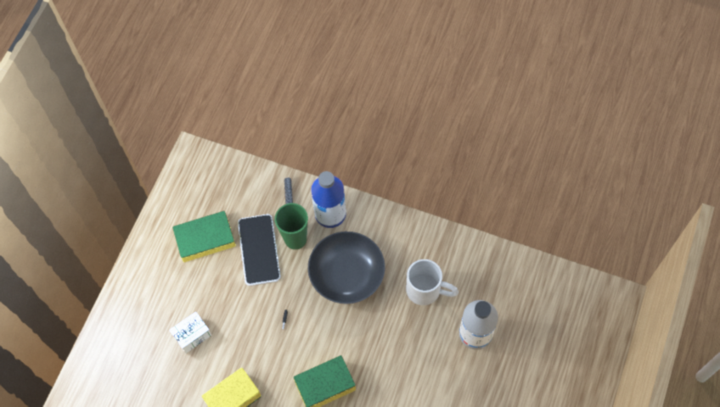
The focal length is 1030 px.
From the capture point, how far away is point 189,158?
2.190m

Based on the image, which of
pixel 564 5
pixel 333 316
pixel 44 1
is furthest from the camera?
pixel 564 5

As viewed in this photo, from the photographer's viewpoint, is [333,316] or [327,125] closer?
[333,316]

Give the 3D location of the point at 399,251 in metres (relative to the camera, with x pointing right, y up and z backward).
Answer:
(0.080, -0.098, -2.095)

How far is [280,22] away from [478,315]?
57.67 inches

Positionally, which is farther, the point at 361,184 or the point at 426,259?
the point at 361,184

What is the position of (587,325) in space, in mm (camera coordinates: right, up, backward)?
(446, -239, -2023)

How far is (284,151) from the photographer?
2.880 m

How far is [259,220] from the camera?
2.120 metres

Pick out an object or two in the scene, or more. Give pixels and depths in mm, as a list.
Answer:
- bowl (345,267): 2079 mm

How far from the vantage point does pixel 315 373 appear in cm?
195.4

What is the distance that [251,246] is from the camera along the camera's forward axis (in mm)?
2097

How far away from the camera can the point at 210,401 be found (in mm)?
1938

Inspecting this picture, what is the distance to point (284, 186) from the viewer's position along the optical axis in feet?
7.035

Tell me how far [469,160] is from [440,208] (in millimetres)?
168

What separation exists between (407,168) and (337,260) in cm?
81.5

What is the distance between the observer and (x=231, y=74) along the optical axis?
2.986 m

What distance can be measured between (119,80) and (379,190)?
0.834 meters
